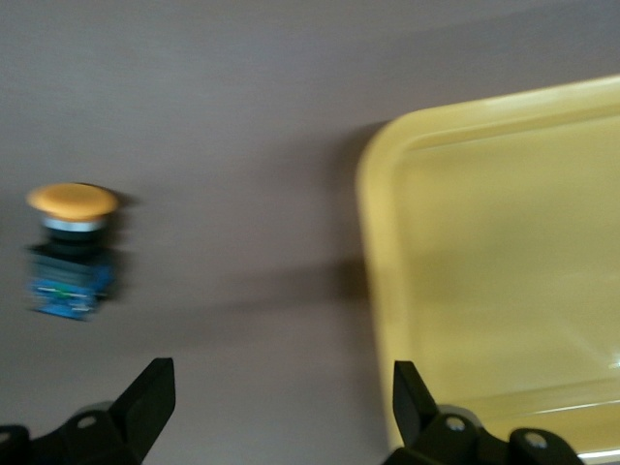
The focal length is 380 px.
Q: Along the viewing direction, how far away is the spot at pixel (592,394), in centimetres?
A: 28.5 cm, roughly.
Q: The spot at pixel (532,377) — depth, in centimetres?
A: Somewhere near 28.0 cm.
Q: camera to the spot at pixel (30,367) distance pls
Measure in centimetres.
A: 27.3 cm or so.
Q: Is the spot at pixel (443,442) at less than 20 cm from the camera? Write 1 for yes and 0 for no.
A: 1
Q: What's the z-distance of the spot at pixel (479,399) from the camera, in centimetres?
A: Around 28.6 cm.
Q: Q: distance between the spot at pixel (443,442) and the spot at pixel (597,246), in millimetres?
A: Best guess: 222 mm.
